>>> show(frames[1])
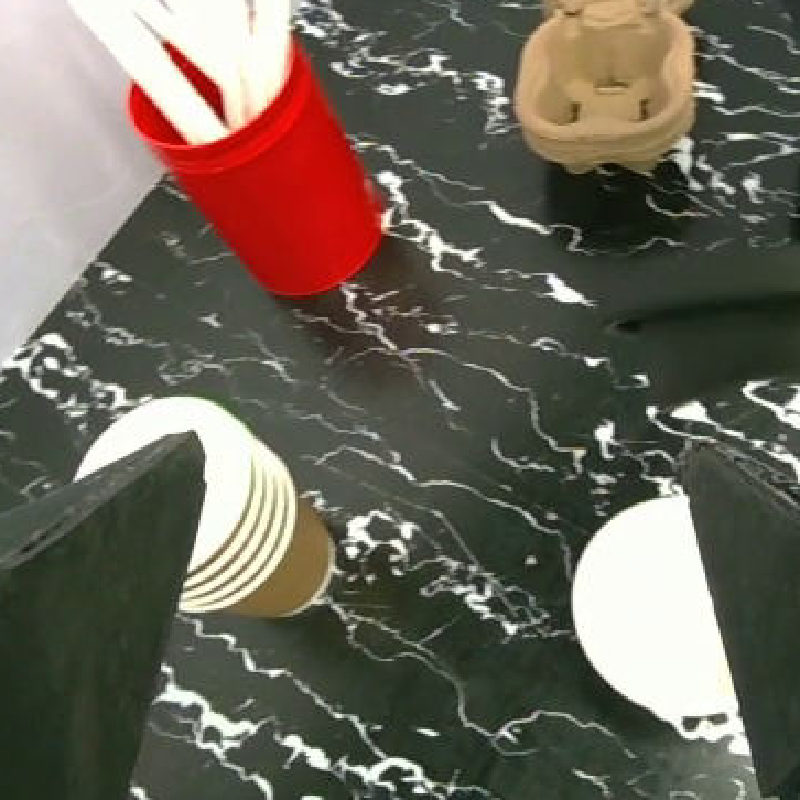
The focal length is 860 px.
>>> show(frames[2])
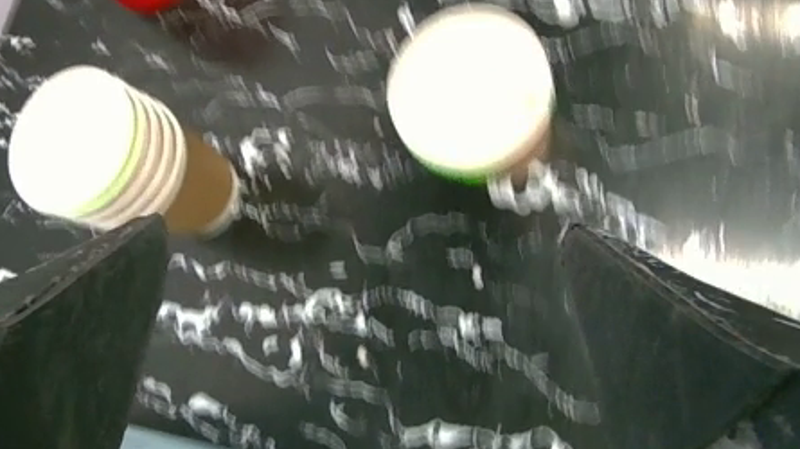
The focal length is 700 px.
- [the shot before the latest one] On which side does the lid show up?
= right
